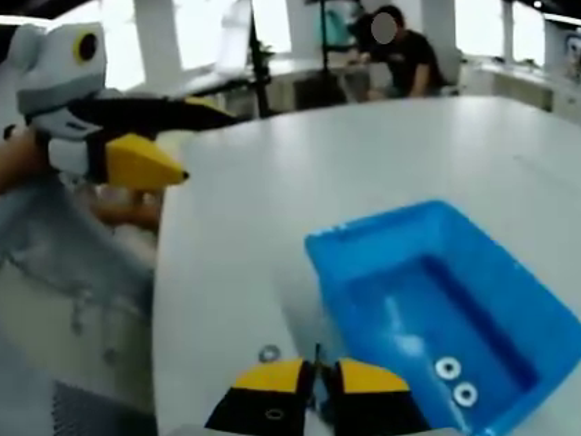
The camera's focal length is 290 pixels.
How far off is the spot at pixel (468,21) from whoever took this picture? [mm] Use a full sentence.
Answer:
The estimated depth of the spot at pixel (468,21) from the camera is 3251mm.
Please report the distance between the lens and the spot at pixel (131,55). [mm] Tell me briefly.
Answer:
The camera depth at the spot at pixel (131,55) is 3071mm.
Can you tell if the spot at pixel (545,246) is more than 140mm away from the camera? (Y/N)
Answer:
Y
